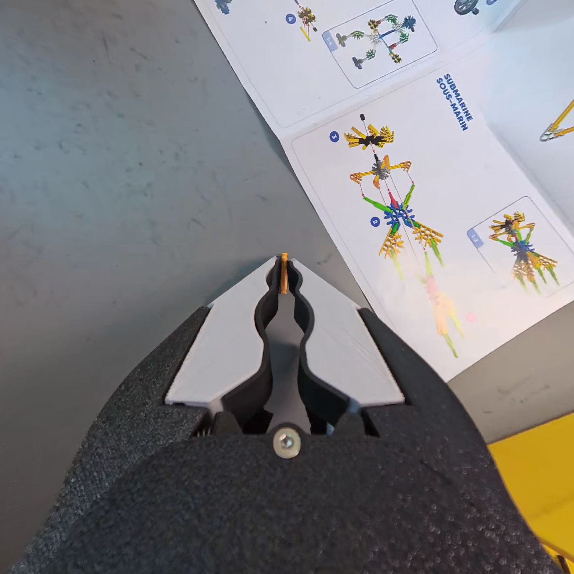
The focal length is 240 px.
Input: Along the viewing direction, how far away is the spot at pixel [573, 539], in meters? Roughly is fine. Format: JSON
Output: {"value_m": 0.10}
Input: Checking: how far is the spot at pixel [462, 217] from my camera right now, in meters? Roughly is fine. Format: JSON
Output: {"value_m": 0.17}
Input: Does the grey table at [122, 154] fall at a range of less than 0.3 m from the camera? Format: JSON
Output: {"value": true}
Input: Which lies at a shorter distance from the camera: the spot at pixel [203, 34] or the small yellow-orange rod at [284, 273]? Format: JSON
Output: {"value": "small yellow-orange rod at [284, 273]"}
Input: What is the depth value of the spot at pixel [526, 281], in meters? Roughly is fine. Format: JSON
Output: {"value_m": 0.17}
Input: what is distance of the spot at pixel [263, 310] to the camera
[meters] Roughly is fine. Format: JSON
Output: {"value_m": 0.10}
